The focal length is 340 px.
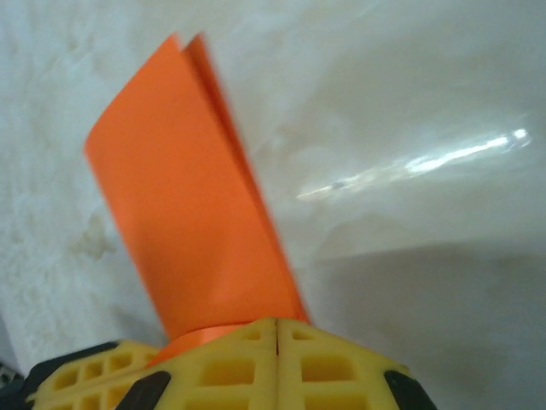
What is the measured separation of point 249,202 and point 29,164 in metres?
0.243

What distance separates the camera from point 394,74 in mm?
74

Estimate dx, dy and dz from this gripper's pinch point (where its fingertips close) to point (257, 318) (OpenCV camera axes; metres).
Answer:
(-0.007, 0.005, 0.031)

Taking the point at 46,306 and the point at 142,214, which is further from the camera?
the point at 46,306

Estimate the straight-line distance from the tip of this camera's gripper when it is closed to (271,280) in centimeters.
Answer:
2.4

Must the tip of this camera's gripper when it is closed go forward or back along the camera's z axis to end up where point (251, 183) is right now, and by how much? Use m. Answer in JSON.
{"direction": "forward", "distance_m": 0.018}

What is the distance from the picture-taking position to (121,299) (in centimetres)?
20.5

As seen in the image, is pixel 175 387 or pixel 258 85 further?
pixel 258 85

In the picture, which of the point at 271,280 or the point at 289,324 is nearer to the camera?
the point at 289,324

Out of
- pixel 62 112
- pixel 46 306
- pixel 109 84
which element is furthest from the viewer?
pixel 46 306

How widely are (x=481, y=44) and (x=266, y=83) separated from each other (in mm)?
54

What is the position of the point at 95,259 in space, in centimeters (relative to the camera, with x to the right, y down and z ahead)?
(-11.6, 3.3, 21.8)

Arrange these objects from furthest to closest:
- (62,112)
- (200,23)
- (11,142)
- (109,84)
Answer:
(11,142)
(62,112)
(109,84)
(200,23)

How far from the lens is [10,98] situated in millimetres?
257

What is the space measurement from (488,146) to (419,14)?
0.101 ft

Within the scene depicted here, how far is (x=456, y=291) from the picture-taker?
7.7cm

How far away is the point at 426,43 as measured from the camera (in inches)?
2.72

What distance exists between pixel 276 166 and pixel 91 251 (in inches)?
6.81

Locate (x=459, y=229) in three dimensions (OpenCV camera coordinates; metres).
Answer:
(0.041, 0.005, 0.073)

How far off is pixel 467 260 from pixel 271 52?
73mm

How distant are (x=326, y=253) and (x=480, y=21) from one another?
0.211 ft

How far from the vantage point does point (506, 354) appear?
7.3 cm

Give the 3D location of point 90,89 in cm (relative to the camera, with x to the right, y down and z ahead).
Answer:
(-9.3, -6.1, 16.9)

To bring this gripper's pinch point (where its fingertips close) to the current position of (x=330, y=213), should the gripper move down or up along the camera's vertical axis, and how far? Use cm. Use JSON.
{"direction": "up", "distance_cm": 3.4}

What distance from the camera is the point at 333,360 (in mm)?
71

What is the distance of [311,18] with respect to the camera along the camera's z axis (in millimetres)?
84

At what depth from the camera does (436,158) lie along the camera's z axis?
0.073m
